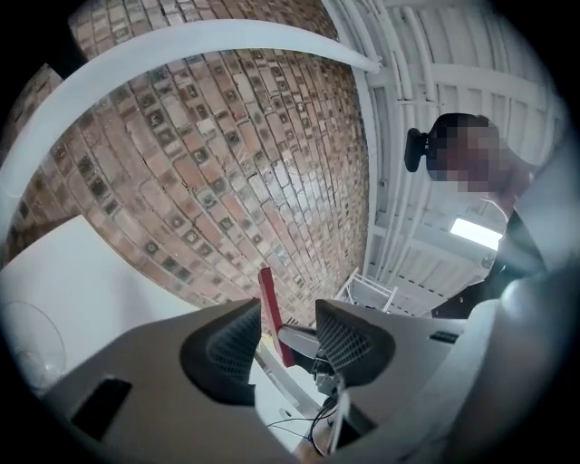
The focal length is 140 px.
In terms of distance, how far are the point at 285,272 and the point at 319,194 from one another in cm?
52.6

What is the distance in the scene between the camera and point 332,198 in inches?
35.95

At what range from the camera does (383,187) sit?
70.58 inches

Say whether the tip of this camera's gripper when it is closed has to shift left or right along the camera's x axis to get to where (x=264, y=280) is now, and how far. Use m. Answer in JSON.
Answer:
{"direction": "left", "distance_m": 0.053}

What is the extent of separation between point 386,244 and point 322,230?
5.366 ft

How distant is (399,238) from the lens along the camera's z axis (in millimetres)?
1694

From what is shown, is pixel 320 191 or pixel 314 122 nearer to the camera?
pixel 314 122

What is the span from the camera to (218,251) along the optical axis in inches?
20.07

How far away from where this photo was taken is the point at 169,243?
1.230 ft

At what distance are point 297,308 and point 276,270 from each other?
0.612 metres

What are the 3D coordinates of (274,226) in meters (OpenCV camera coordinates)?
(-0.064, -0.015, 0.658)

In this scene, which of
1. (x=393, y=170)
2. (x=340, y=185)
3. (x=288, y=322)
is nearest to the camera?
(x=340, y=185)

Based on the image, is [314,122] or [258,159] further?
[314,122]

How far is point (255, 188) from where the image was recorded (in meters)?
0.531

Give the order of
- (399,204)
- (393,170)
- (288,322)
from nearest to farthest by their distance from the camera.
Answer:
(288,322), (399,204), (393,170)

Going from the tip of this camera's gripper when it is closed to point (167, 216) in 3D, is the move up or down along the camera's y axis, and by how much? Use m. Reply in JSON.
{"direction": "up", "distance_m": 0.095}

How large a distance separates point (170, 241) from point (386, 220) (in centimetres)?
251.3

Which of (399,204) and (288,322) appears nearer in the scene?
(288,322)

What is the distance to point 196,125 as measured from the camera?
318 millimetres

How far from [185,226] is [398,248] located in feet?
8.412

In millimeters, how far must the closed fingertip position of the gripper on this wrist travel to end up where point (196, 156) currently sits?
477

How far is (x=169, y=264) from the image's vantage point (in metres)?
0.391

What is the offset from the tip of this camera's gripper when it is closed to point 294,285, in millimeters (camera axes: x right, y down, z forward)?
(40, 351, 837)

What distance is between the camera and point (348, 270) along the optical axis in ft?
5.711

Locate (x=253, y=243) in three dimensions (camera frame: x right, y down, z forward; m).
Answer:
(-0.155, 0.064, 0.608)

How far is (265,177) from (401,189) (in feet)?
5.097

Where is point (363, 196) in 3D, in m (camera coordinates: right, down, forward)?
(0.796, -0.345, 1.299)
